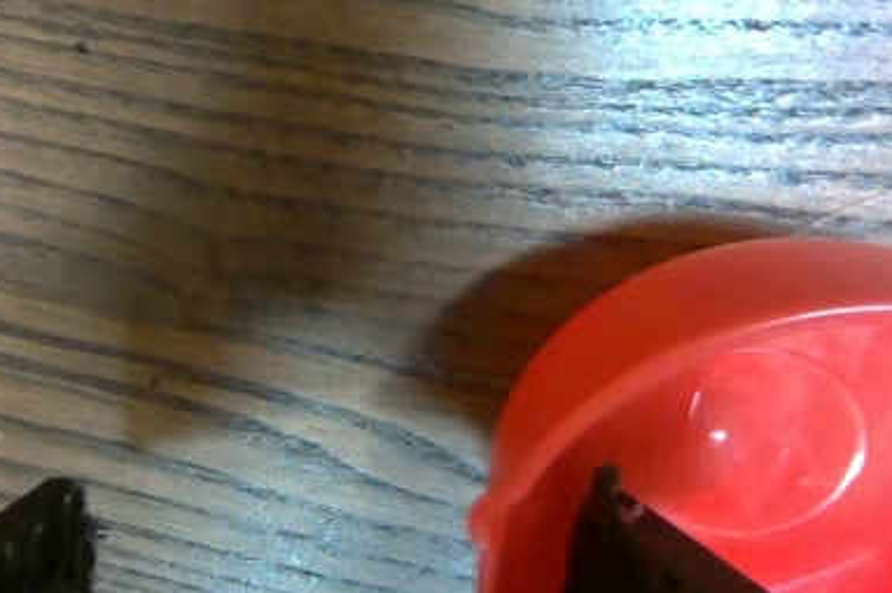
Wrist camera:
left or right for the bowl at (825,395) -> Right.
